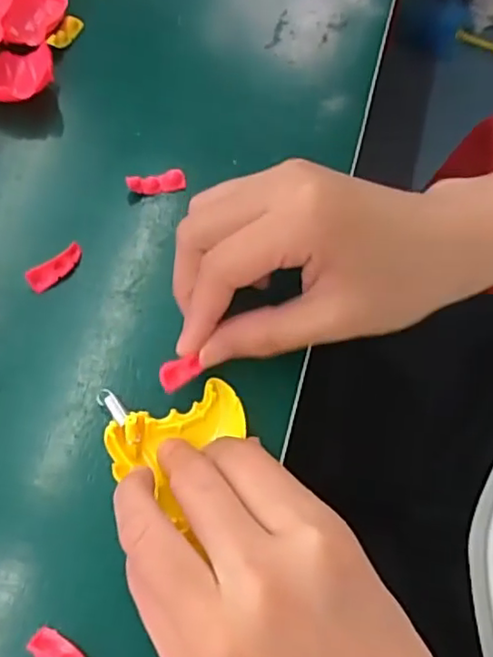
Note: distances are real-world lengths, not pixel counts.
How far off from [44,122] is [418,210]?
0.204m

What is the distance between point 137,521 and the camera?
186 mm

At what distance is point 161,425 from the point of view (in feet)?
0.811

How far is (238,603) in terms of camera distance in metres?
0.173

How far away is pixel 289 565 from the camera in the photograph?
0.569ft

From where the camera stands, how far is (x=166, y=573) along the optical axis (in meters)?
0.181

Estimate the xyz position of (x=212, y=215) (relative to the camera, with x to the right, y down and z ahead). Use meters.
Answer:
(-0.014, -0.044, 0.235)

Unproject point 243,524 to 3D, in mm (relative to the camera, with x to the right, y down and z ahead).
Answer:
(-2, 58, 186)

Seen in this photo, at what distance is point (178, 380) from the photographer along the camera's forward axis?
242 mm

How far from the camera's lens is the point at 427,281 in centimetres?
23.7

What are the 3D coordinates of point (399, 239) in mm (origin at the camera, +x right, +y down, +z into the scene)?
(53, -33, 228)

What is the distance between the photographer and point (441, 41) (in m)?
1.374

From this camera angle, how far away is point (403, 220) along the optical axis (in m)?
0.230

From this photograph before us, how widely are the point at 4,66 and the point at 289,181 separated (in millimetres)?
191
